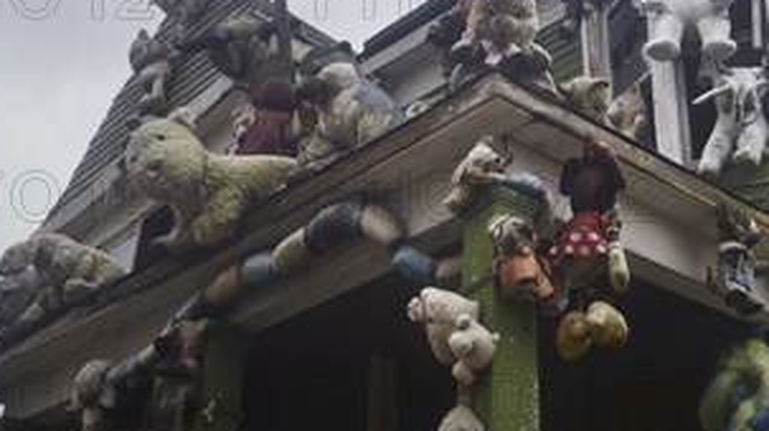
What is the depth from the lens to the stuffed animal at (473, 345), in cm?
551.2
